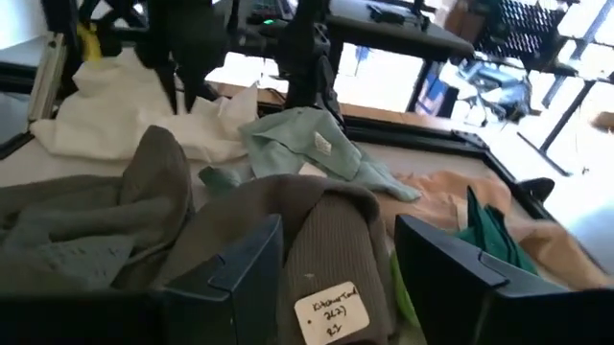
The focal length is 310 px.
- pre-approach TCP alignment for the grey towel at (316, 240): 1 cm left; 8 cm down
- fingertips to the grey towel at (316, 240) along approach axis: 12 cm
